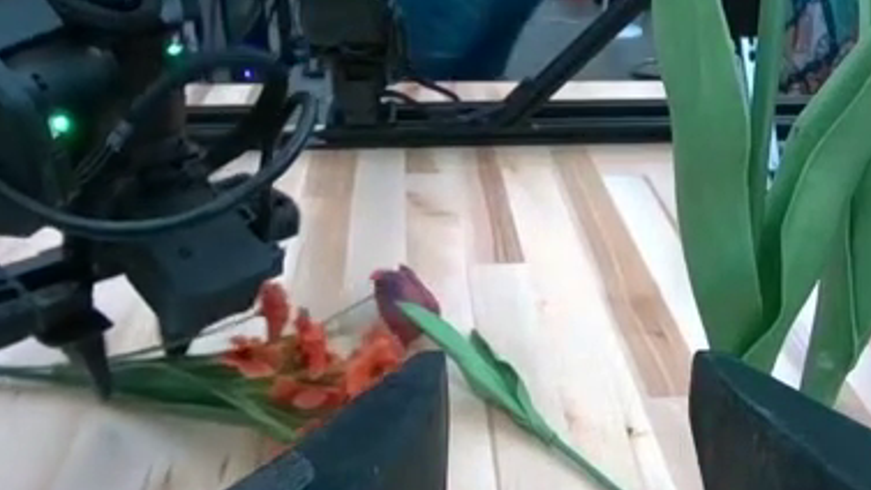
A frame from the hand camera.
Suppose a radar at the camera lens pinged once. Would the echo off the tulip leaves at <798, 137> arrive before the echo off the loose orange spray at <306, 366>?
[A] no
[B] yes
[B]
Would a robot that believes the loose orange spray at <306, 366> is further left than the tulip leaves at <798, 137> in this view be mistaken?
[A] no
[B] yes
[A]
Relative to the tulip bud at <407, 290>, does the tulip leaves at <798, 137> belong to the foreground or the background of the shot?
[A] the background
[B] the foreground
[B]
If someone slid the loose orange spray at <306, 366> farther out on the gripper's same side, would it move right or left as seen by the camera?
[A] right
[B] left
[B]
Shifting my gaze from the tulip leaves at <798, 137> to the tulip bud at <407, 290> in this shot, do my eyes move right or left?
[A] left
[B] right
[A]
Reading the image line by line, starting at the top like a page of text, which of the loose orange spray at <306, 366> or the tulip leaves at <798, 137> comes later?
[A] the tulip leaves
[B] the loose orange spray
[B]
